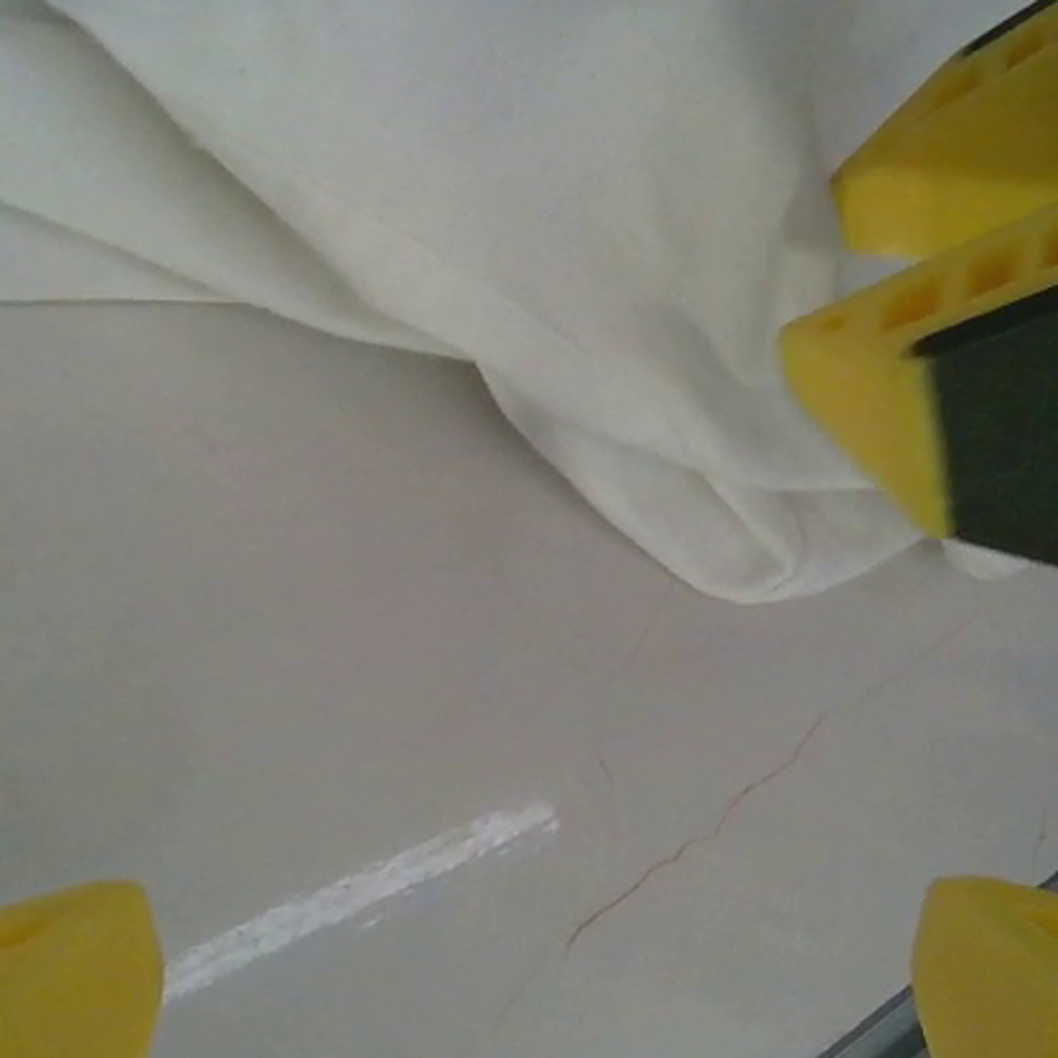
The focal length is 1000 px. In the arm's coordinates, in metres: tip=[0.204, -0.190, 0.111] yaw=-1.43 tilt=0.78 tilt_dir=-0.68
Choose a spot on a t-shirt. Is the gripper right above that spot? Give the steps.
T-shirt: pixel (469, 153)
Where the gripper would land: (214, 791)
Gap right in the image ≈ 0.024 m
Gap up in the image ≈ 0.100 m
Image right, in the arm's axes = (cos(yaw), sin(yaw)) = (cos(-1.43), sin(-1.43)) = (0.140, -0.990)
Image up, in the arm's axes = (-sin(yaw), cos(yaw)) = (0.990, 0.140)
Move = gap right × image right + gap up × image up = 0.024 × (0.140, -0.990) + 0.100 × (0.990, 0.140) = (0.102, -0.010) m
Target = tip + move = (0.204, -0.190) + (0.102, -0.010) = (0.306, -0.200) m
Distance to move = √(0.102² + (-0.010)²) = 0.102 m
Lined up (within 0.02 m)? 0.102 ≥ 0.02, so no
